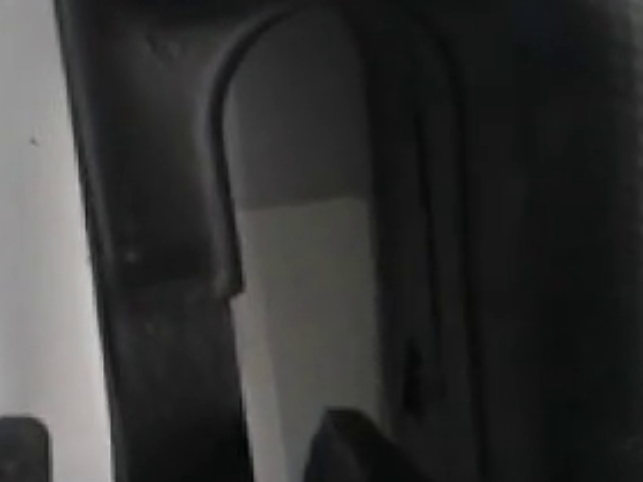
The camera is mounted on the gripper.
Estimate how far the spot at pixel column 604, row 12 lies from the spot at pixel column 54, row 141 in the physical scene.
2.9 in

Depth reading at the spot at pixel column 604, row 12?
3.9 in

is the spot at pixel column 420, row 275 more distant from the lens than the spot at pixel column 372, row 296
(yes/no)
no

